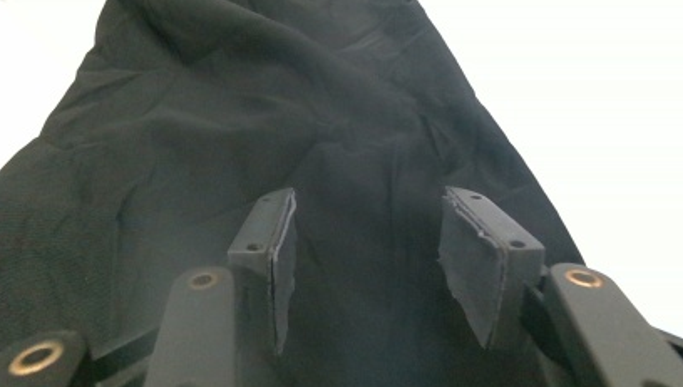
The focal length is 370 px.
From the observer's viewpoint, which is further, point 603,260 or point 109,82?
point 109,82

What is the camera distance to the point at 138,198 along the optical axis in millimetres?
177

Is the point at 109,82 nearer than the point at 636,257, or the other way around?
the point at 636,257

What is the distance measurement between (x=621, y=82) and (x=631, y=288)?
0.12 metres

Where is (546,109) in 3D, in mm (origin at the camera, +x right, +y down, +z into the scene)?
(103, -42, 184)

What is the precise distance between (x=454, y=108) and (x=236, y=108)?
0.390 ft

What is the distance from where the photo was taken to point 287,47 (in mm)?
215

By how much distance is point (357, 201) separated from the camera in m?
0.17

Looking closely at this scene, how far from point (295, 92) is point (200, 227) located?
0.298ft

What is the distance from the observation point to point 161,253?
0.535 feet

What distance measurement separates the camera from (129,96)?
21.2 cm

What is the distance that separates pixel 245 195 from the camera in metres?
0.18

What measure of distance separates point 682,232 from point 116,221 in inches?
9.63

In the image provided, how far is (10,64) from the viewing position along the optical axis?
8.80 inches

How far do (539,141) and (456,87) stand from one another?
0.05 metres

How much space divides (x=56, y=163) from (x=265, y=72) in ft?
0.40

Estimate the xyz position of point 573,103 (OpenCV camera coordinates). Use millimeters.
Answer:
(118, -46, 186)

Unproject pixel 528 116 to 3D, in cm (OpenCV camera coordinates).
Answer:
(9.3, -3.9, 18.3)

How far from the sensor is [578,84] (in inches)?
7.58

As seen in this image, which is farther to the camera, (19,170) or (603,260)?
(19,170)

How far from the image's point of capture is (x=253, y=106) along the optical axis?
20.3 cm
